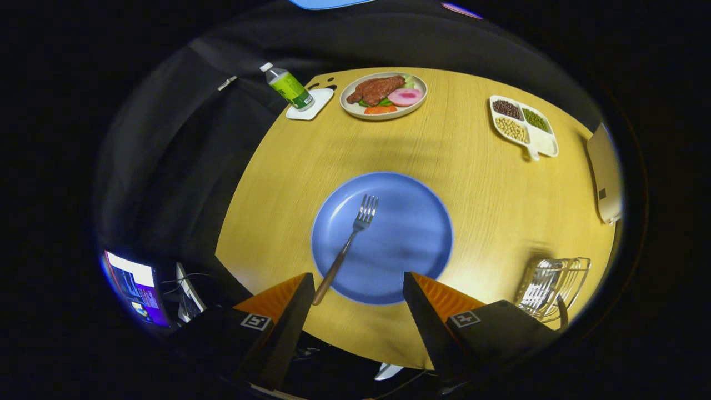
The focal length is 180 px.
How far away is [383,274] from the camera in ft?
0.776

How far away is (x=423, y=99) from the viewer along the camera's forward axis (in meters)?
0.291

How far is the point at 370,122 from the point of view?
1.128 feet

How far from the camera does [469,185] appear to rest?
240 mm

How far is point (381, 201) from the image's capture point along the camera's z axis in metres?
0.273

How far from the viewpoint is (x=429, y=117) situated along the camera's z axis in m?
0.303

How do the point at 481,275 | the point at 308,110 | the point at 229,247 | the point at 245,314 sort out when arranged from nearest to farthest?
the point at 245,314
the point at 481,275
the point at 229,247
the point at 308,110

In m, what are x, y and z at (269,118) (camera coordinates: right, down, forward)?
(-0.480, -0.539, 0.770)

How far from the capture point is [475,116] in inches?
10.56

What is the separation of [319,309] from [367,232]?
17.6 centimetres

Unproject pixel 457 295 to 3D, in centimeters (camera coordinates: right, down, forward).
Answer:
(6.4, 6.6, 9.3)

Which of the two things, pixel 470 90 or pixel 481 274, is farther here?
pixel 470 90

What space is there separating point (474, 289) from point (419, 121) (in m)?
0.346

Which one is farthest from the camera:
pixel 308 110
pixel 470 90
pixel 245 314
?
pixel 308 110

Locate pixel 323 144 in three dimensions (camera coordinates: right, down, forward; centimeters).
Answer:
(-7.9, -15.4, 36.5)

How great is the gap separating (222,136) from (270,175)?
0.547 metres

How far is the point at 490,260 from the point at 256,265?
427 millimetres

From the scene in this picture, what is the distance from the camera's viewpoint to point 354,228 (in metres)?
0.271

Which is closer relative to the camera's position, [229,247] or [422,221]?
[422,221]

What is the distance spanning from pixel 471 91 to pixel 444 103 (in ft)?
0.366

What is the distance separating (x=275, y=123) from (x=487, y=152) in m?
0.576

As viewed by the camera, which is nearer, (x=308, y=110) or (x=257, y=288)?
(x=257, y=288)

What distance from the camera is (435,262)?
215 millimetres
